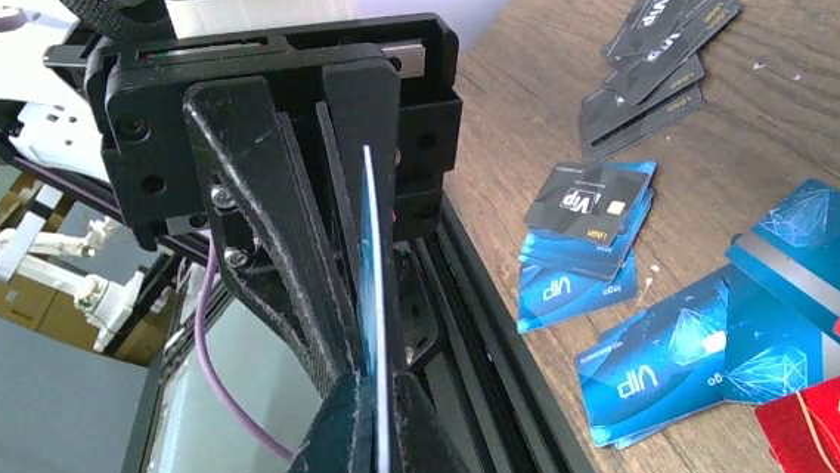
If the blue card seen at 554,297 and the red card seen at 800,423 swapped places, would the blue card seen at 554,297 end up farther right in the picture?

Yes

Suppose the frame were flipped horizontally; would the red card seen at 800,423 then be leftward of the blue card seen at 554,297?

Yes

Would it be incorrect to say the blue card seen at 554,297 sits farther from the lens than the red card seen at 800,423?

No

